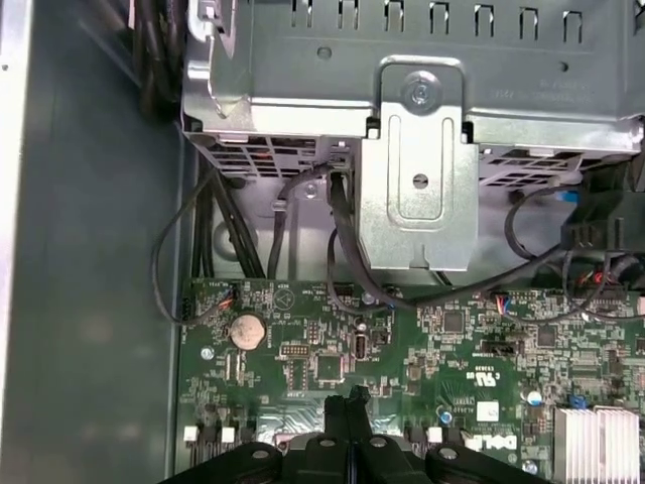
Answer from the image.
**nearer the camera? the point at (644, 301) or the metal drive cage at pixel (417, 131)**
the metal drive cage at pixel (417, 131)

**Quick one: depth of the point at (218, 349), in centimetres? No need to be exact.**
24 cm

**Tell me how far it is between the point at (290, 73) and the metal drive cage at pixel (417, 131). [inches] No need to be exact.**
2 in

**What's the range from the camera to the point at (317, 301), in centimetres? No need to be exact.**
24 cm

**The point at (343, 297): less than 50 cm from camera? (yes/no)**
yes

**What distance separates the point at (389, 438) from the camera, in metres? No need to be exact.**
0.12 m

